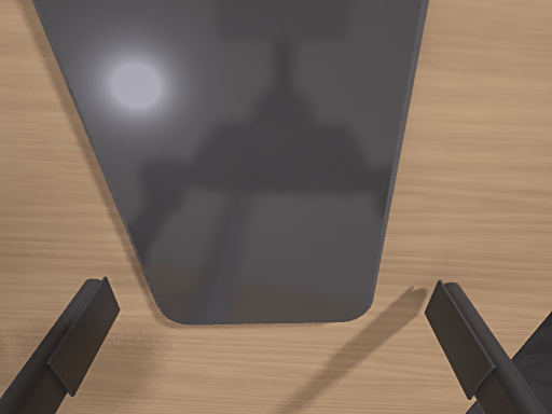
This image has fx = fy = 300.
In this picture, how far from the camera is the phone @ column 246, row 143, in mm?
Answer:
67 mm
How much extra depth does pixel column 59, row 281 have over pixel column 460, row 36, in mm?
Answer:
43 mm
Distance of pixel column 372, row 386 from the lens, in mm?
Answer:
140 mm
